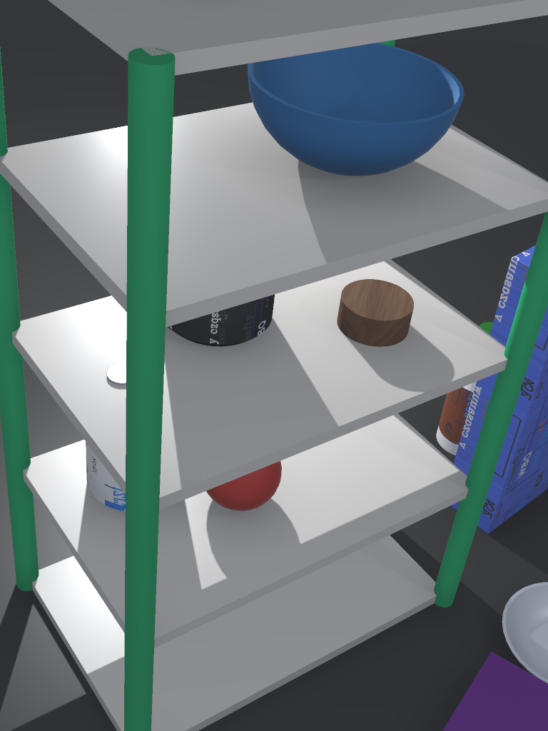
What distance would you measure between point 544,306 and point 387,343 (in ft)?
0.37

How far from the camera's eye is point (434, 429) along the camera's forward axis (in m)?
1.10

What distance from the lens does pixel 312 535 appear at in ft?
2.52

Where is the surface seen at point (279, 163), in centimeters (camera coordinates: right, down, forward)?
(0.4, -13.3, 65.7)

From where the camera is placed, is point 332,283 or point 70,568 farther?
point 70,568

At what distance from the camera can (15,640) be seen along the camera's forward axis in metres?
0.84

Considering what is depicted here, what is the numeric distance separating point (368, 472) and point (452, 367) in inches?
5.65

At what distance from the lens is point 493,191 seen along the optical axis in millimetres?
654

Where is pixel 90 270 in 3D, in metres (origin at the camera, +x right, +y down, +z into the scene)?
(-0.101, -0.052, 0.551)

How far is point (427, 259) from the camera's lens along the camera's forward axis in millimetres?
1391

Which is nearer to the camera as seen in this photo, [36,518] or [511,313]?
[511,313]

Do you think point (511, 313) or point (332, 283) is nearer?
point (332, 283)

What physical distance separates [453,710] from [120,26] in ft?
2.02

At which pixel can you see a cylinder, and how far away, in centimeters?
(374, 313), 72.9 centimeters

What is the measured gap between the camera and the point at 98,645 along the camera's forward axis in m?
0.83

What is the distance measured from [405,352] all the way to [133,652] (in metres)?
0.28

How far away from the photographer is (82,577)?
2.898 feet

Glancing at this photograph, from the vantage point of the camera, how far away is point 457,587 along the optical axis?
2.943ft

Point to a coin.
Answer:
[117, 374]
